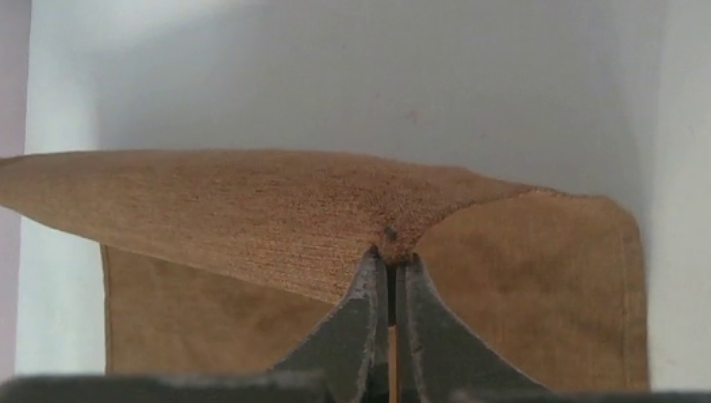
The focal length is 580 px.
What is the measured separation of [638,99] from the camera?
256 millimetres

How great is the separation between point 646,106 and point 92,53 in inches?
20.43

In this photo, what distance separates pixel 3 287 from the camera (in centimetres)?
75.3

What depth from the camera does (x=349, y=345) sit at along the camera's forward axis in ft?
0.29

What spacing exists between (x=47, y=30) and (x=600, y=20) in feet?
1.96

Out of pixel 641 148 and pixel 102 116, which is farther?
pixel 102 116

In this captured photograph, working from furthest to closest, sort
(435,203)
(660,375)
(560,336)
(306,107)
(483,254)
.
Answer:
(306,107), (483,254), (560,336), (660,375), (435,203)

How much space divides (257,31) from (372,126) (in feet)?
0.43

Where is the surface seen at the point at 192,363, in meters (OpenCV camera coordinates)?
(-0.126, 0.126, 0.466)

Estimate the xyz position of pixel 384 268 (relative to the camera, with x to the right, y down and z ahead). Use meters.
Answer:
(0.007, 0.015, 0.131)

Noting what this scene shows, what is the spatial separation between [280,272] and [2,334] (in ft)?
2.38

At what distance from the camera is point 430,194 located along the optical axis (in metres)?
0.16

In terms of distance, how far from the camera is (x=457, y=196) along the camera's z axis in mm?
163

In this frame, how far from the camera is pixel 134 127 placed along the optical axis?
0.53 m

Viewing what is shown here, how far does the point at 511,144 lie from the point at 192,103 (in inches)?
11.06

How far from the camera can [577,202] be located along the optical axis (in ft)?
0.88

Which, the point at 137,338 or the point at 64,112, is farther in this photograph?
the point at 64,112

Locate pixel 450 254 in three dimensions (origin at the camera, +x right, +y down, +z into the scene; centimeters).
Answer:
(5.1, 2.8, 30.9)

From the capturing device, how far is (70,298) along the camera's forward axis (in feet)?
1.99

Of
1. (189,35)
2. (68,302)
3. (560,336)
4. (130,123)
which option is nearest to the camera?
(560,336)

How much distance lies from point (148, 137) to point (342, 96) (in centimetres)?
22.5

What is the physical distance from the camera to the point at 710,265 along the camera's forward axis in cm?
23.6
